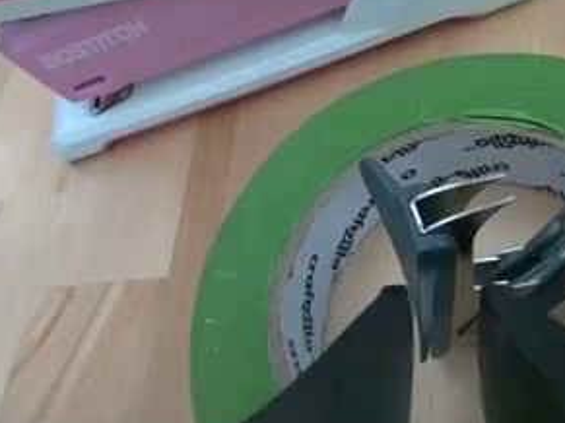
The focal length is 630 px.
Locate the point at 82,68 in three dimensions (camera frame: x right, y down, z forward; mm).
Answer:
(-56, -41, 191)

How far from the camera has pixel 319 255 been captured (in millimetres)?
148

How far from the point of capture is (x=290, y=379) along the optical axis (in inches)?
5.11

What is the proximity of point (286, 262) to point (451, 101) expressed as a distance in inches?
2.06

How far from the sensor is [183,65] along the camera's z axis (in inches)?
7.79

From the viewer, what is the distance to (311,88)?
193 mm

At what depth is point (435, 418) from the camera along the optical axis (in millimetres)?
133

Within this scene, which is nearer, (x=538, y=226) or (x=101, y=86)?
(x=538, y=226)

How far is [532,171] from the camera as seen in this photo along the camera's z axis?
138 mm

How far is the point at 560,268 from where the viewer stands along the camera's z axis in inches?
4.10

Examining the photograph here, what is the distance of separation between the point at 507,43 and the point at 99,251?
134 mm

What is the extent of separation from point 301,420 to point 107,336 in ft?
0.427

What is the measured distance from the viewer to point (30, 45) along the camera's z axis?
0.592ft

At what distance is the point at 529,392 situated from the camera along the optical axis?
72 mm

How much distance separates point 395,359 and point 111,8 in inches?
5.19

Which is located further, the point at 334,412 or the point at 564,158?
the point at 564,158

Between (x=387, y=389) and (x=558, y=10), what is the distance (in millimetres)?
143

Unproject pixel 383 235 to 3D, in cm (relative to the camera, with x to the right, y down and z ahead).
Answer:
(2.6, 0.6, 15.8)

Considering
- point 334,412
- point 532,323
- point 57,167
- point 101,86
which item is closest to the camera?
point 334,412

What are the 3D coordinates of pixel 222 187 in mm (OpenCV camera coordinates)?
(-17, -7, 190)

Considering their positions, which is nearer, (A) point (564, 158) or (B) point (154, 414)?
(A) point (564, 158)

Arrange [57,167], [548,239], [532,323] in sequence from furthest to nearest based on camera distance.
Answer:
[57,167] > [548,239] > [532,323]
